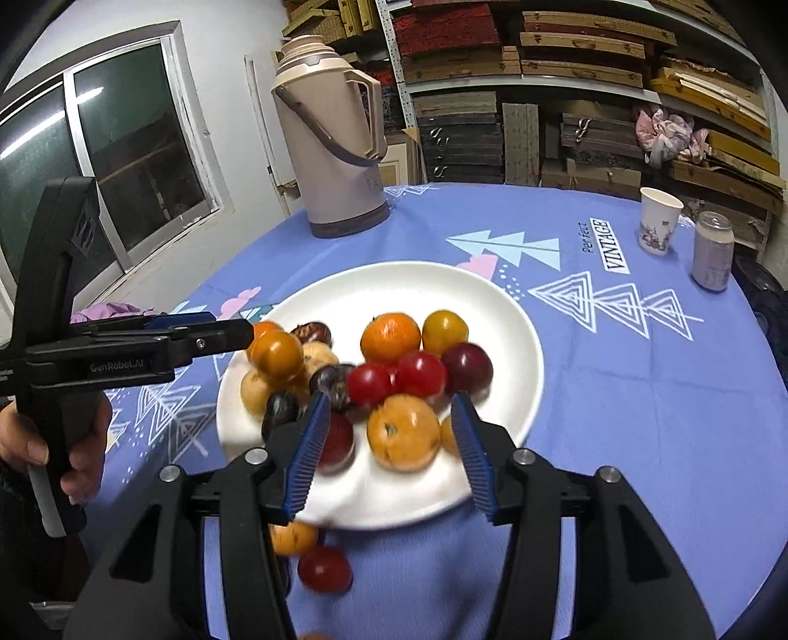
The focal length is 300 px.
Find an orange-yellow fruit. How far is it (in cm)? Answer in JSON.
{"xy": [404, 431], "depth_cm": 16.1}
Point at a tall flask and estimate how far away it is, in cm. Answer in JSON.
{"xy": [330, 148], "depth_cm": 40.2}
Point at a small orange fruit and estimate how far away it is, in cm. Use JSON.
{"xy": [293, 537], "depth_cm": 13.0}
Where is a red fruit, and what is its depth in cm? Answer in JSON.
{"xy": [325, 569], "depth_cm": 11.8}
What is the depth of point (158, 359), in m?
0.100
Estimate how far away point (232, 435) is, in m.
0.194
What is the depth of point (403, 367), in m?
0.184
